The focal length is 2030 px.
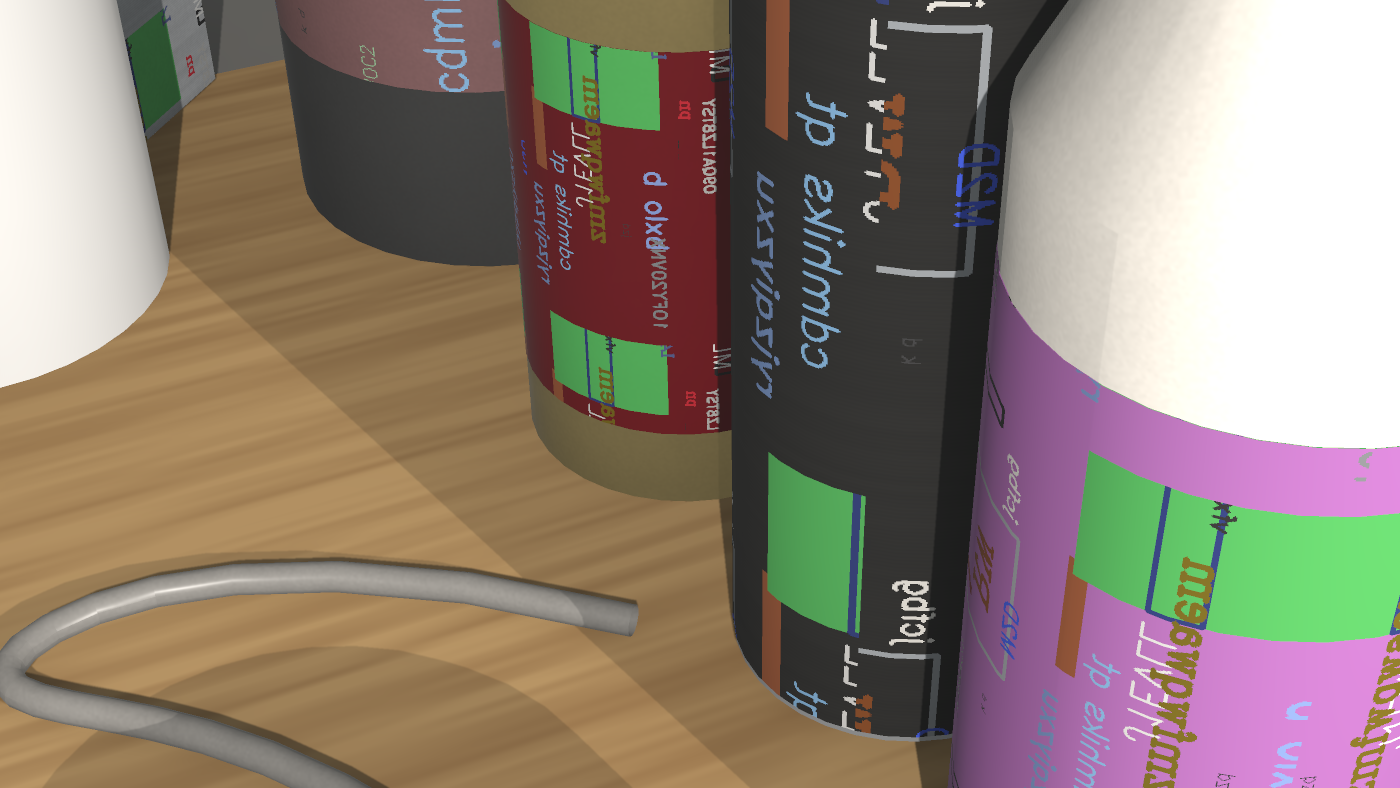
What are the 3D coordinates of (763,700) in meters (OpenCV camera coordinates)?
(0.010, 0.048, 0.316)

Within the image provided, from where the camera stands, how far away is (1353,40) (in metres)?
0.179

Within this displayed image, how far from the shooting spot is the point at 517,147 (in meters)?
0.330

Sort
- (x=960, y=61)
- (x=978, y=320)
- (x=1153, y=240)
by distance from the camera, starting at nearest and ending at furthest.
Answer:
(x=1153, y=240)
(x=960, y=61)
(x=978, y=320)

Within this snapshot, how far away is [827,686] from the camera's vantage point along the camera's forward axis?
301 millimetres

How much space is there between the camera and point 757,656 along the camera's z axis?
12.25 inches

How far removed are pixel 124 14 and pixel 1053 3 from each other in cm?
26.3

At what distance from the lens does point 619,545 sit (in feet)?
1.133

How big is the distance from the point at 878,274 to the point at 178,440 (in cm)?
16.6

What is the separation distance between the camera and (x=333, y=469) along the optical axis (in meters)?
0.362

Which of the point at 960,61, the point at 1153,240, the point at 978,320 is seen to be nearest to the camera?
the point at 1153,240

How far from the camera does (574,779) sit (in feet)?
0.998

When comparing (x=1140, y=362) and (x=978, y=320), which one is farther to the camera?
(x=978, y=320)

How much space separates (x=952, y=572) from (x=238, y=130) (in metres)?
0.238

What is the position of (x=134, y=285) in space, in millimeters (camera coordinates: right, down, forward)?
(-110, -21, 396)

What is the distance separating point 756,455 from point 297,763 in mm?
83

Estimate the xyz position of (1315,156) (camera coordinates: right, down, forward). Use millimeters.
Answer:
(55, -21, 182)

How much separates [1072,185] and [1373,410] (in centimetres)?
3.5

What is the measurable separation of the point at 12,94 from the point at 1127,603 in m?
0.228

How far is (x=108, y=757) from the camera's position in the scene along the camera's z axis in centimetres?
30.9

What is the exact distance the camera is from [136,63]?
0.443m
